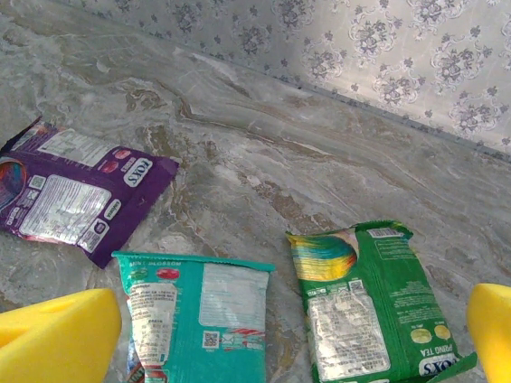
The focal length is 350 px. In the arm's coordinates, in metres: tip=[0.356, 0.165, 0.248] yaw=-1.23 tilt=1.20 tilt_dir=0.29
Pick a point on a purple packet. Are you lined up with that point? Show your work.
Purple packet: pixel (73, 190)
Going straight down, the gripper lands: below the picture
Error right in the picture ~ -0.181 m
Error up in the picture ~ 0.177 m
Picture right, in the arm's axes = (cos(yaw), sin(yaw)) = (cos(-1.23), sin(-1.23)) = (0.334, -0.942)
Picture up, in the arm's axes = (-sin(yaw), cos(yaw)) = (0.942, 0.334)
Move = error right * picture right + error up * picture up = -0.181 * (0.334, -0.942) + 0.177 * (0.942, 0.334) = (0.106, 0.230) m
Goal = tip + move = (0.356, 0.165) + (0.106, 0.230) = (0.462, 0.395) m
Length of the move = sqrt(0.106**2 + 0.230**2) = 0.253 m
Lined up (within 0.02 m)? 0.253 >= 0.02, so no
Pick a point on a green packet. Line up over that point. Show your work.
Green packet: pixel (378, 332)
Going straight down, the gripper lands: below the picture
Error right in the picture ~ 0.100 m
Error up in the picture ~ 0.062 m
Picture right, in the arm's axes = (cos(yaw), sin(yaw)) = (cos(-1.23), sin(-1.23)) = (0.334, -0.942)
Picture up, in the arm's axes = (-sin(yaw), cos(yaw)) = (0.942, 0.334)
Move = error right * picture right + error up * picture up = 0.100 * (0.334, -0.942) + 0.062 * (0.942, 0.334) = (0.092, -0.073) m
Goal = tip + move = (0.356, 0.165) + (0.092, -0.073) = (0.448, 0.092) m
Length of the move = sqrt(0.092**2 + (-0.073)**2) = 0.117 m
Lined up already (within 0.02 m)? 0.117 >= 0.02, so no
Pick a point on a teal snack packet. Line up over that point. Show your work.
Teal snack packet: pixel (195, 307)
Going straight down, the gripper lands: below the picture
Error right in the picture ~ -0.049 m
Error up in the picture ~ 0.071 m
Picture right, in the arm's axes = (cos(yaw), sin(yaw)) = (cos(-1.23), sin(-1.23)) = (0.334, -0.942)
Picture up, in the arm's axes = (-sin(yaw), cos(yaw)) = (0.942, 0.334)
Move = error right * picture right + error up * picture up = -0.049 * (0.334, -0.942) + 0.071 * (0.942, 0.334) = (0.051, 0.070) m
Goal = tip + move = (0.356, 0.165) + (0.051, 0.070) = (0.407, 0.235) m
Length of the move = sqrt(0.051**2 + 0.070**2) = 0.087 m
Lined up already (within 0.02 m)? 0.087 >= 0.02, so no
